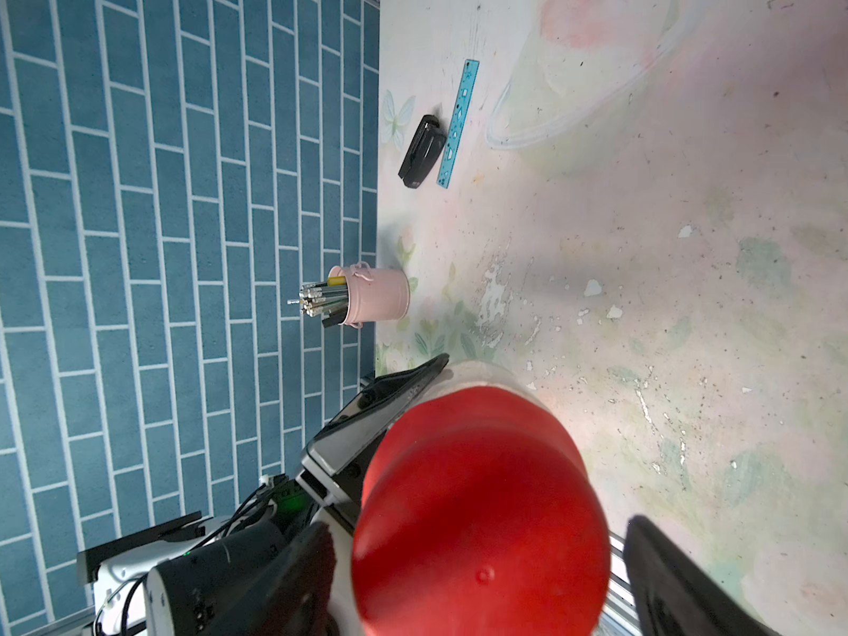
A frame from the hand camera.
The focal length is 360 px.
Lateral offset, tool tip to the red cap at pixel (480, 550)? Answer in a sentence.
Answer:
To be in line with the red cap, the fingertips should slide 2mm to the right.
How far from the camera would you say the red cap is? Answer in a sentence.
Answer:
In camera coordinates, the red cap has a depth of 84mm.
